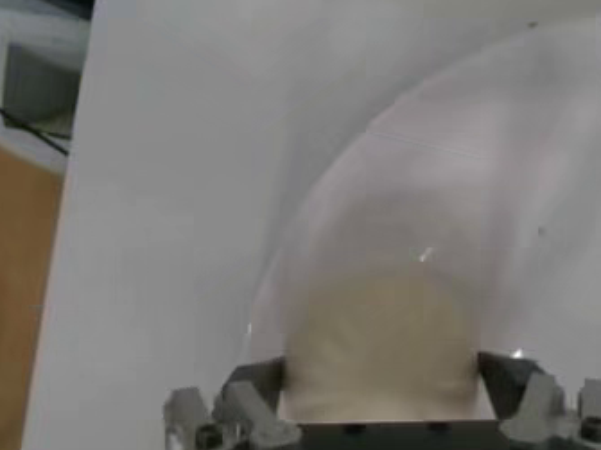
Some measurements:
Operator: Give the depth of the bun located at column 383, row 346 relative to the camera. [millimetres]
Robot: Roughly 229 millimetres from the viewpoint.
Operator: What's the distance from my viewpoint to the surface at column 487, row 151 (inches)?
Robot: 9.3 inches from the camera.
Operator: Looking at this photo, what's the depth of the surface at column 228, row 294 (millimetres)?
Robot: Its depth is about 275 millimetres.
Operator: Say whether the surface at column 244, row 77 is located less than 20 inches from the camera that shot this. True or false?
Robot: true
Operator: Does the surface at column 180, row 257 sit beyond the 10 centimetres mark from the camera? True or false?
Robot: true
